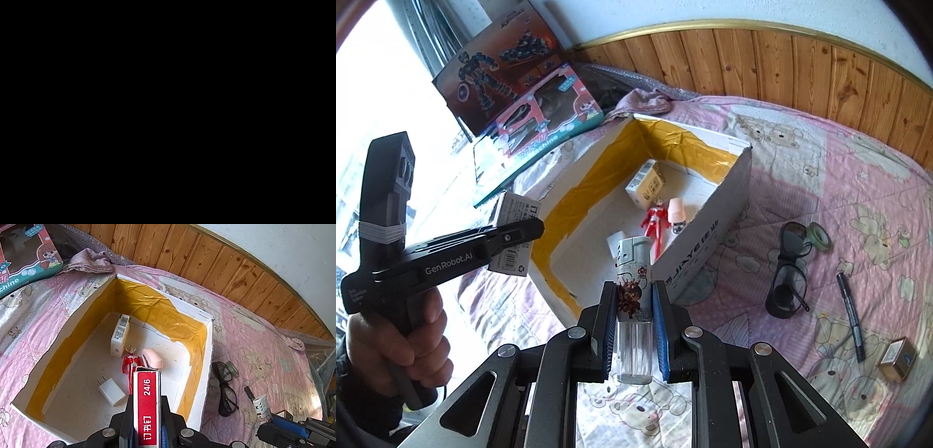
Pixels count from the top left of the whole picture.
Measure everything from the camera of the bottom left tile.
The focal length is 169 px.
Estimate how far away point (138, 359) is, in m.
0.352
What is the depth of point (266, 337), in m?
0.588
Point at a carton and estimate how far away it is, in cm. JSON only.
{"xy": [120, 336], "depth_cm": 31.7}
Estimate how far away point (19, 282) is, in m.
0.312
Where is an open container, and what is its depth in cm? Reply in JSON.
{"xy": [205, 367], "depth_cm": 26.3}
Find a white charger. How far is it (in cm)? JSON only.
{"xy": [111, 393], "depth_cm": 28.9}
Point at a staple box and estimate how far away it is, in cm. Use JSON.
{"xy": [147, 425], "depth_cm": 8.5}
